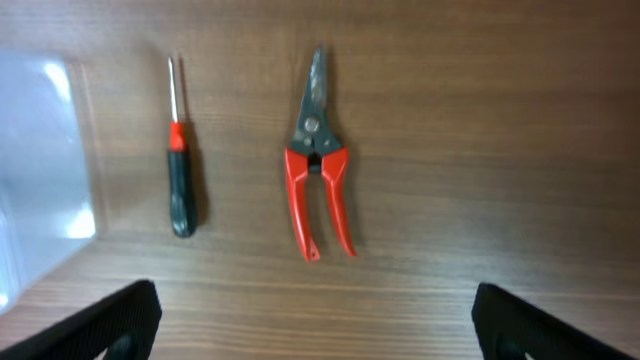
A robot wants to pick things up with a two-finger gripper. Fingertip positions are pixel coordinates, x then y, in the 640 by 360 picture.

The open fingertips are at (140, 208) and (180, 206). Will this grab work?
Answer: No

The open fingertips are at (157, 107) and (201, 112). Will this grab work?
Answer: No

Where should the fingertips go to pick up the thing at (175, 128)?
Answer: [[164, 179], [207, 179]]

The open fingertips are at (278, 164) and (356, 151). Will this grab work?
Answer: Yes

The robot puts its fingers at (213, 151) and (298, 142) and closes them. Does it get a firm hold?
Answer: No

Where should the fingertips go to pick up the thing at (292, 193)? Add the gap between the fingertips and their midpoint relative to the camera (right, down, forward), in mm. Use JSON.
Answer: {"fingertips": [[274, 162], [361, 154]], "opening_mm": 72, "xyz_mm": [0, -17, 265]}

